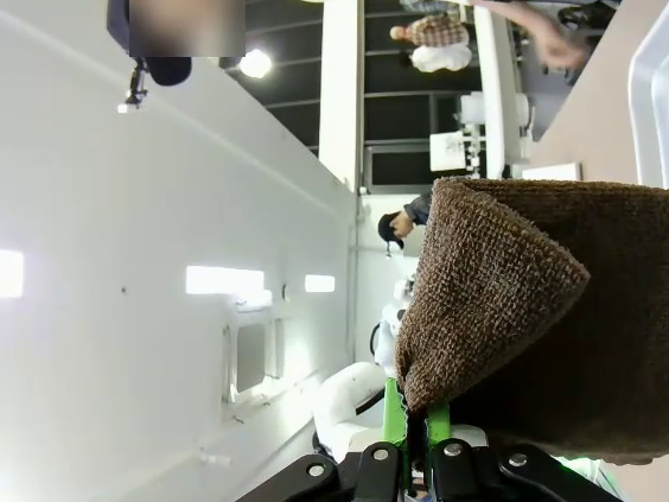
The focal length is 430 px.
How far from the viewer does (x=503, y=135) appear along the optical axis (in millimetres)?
1830

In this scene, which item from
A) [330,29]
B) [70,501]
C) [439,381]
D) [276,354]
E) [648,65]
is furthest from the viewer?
[330,29]

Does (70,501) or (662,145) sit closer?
(662,145)

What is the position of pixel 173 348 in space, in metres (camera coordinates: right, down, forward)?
(-0.933, 0.557, 2.353)

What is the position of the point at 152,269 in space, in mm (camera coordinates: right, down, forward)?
(-987, 95, 2210)

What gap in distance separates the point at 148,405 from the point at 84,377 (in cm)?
50.8

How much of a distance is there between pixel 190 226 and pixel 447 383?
2628mm

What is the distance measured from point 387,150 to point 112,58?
16.591ft

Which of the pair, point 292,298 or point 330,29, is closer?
point 292,298

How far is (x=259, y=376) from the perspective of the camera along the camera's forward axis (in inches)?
132.37

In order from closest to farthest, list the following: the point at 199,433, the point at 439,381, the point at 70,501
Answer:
the point at 439,381
the point at 70,501
the point at 199,433

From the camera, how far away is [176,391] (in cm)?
232.8

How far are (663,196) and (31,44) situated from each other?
2.021 metres

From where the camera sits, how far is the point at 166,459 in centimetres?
214.8

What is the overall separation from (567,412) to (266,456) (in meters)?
3.673

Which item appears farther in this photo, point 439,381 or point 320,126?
point 320,126

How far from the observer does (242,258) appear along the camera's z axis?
3.199 m

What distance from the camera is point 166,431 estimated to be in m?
2.194

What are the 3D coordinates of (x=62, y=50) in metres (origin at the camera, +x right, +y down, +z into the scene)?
(-1.198, -0.910, 1.514)

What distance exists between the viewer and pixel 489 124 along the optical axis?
2.050 metres

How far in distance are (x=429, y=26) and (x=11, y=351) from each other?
5.143 meters

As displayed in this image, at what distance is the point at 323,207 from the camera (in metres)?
5.080

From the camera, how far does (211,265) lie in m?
2.785
